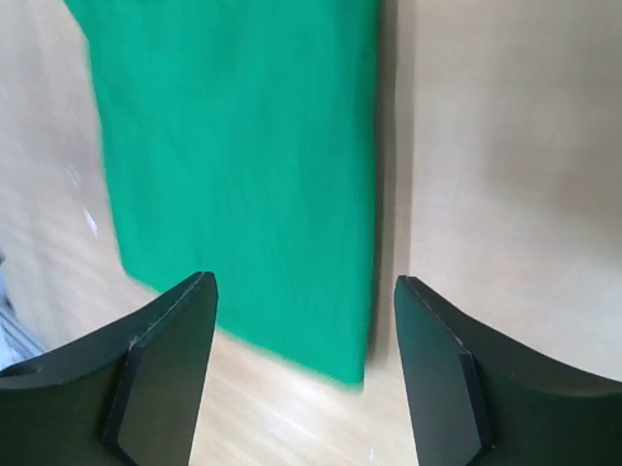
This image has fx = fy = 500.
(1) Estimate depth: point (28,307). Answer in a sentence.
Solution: From the viewpoint of this photo, point (28,307) is 658 mm away.
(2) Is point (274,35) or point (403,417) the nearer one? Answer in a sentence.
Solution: Out of point (274,35) and point (403,417), closest to the camera is point (274,35).
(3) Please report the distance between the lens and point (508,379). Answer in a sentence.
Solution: Relative to the camera, point (508,379) sits at a depth of 70 mm.
